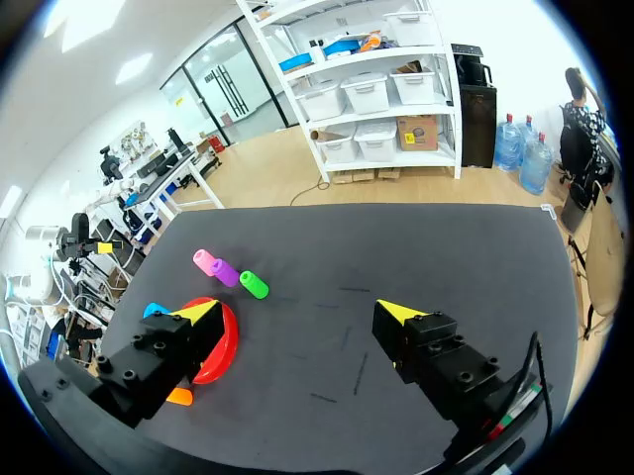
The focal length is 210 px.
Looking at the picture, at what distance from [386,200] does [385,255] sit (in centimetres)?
115.6

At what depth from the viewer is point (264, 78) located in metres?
2.615

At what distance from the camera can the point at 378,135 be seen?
4.050 feet

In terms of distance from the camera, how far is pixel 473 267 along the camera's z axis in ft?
0.765

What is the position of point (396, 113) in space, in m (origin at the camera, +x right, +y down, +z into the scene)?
(0.573, -0.737, 1.070)

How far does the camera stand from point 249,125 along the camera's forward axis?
11.305 ft

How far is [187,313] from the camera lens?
0.274ft

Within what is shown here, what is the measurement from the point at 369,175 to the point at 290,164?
1041 mm

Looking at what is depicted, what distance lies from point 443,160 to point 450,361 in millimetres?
1549

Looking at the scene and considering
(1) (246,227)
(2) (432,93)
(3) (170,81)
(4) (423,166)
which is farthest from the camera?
(3) (170,81)

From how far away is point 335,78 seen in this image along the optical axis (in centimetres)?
138.1

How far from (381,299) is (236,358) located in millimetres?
245

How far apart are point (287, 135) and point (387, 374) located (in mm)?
3295

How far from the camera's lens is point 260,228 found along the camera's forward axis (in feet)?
1.575

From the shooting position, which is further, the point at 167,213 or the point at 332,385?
the point at 167,213

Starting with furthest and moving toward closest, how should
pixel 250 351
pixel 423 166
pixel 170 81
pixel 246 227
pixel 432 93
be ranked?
1. pixel 170 81
2. pixel 423 166
3. pixel 432 93
4. pixel 246 227
5. pixel 250 351

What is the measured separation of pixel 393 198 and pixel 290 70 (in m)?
1.134

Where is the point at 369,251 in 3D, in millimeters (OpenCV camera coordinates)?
(104, 34, 328)

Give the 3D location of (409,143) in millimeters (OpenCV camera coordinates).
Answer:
(768, -641, 1309)

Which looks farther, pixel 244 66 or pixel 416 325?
pixel 244 66

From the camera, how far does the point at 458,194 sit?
1.121m

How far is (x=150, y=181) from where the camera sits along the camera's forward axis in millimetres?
1586

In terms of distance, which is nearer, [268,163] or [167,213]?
[167,213]
